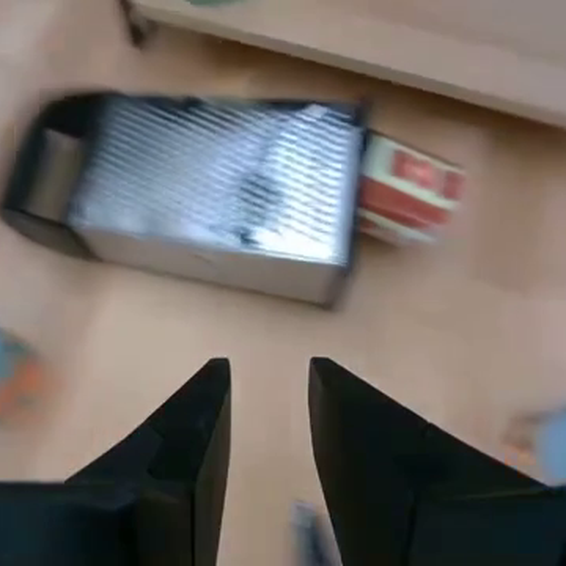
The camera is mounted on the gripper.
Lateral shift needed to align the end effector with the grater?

Left by 1.8 cm.

